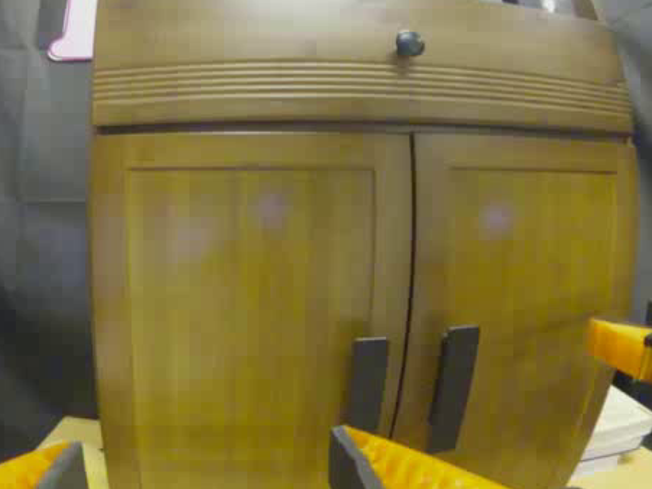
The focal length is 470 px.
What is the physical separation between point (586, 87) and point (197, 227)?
0.430 meters

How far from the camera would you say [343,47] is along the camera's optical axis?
37.1 cm

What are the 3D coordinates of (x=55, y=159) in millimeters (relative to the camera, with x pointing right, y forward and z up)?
(-568, 844, 204)

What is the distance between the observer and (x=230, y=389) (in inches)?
15.37

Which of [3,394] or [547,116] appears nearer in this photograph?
[547,116]

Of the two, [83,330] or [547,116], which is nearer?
[547,116]

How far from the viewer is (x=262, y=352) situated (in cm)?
39.3

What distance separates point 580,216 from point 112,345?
47.2cm

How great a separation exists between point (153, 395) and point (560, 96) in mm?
508

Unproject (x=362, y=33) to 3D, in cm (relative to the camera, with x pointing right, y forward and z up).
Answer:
(4.2, 37.3, 20.8)

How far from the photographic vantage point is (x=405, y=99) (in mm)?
383

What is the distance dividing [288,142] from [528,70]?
0.260 meters

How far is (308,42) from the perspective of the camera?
1.199 ft

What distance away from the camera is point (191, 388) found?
383 millimetres

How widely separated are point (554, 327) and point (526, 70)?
28.3 cm

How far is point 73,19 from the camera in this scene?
0.846 meters

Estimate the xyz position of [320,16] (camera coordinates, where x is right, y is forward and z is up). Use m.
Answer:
(0.006, 0.366, 0.226)

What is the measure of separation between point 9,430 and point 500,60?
1.240m

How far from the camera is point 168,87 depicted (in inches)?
13.61

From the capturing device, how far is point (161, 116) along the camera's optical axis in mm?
346
